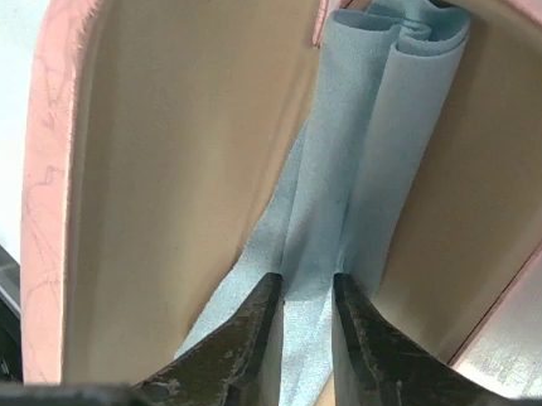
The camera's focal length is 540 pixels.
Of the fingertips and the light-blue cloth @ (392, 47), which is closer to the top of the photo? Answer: The light-blue cloth @ (392, 47) is closer to the top edge than the fingertips.
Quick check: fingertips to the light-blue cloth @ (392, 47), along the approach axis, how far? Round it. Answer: 1 centimeter ahead.
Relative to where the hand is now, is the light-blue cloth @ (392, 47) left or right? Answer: Should be right.
